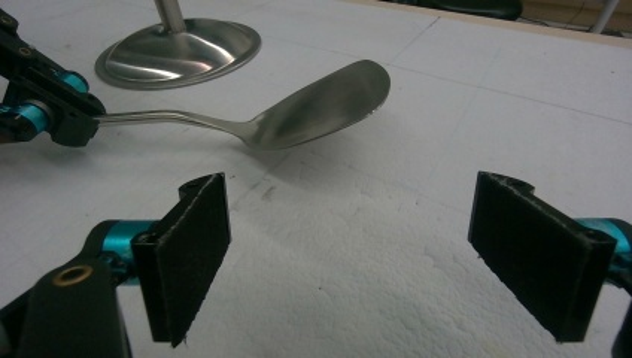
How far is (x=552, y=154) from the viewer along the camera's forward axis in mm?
177

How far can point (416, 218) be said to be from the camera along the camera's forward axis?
0.149m

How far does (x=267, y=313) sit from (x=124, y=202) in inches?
3.91

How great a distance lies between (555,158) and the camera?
0.174m

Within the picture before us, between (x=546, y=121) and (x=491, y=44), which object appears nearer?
(x=546, y=121)

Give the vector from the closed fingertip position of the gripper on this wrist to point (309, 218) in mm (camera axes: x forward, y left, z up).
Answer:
(40, 12, -12)

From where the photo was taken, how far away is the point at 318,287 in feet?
0.418

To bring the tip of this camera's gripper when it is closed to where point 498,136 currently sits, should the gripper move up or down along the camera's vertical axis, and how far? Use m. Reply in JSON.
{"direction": "up", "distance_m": 0.031}

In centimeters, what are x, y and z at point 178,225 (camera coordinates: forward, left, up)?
(6.7, 2.9, -1.0)

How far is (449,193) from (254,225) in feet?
0.315

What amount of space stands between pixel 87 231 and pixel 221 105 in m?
0.116

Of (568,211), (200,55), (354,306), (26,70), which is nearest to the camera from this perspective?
(354,306)

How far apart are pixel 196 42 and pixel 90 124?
0.138 metres

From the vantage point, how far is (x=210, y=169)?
0.180 meters

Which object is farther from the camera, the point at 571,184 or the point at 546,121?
the point at 546,121

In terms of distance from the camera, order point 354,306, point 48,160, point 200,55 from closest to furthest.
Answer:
1. point 354,306
2. point 48,160
3. point 200,55

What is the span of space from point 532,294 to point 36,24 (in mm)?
524

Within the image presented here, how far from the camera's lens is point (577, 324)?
6.1cm

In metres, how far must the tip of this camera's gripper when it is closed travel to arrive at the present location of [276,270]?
0.045

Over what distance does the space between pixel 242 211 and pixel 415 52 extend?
211mm

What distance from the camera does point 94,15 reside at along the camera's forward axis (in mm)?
392

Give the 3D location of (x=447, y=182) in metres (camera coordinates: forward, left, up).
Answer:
(0.165, -0.067, -0.002)

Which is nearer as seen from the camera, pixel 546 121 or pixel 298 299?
pixel 298 299

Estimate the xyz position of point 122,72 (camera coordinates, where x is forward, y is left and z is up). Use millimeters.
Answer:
(264, 158, 87)

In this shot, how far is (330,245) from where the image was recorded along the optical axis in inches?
5.55

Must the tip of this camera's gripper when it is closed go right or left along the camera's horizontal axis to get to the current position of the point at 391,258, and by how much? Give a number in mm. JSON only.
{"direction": "right", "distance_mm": 23}

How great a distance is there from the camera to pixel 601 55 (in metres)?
0.258
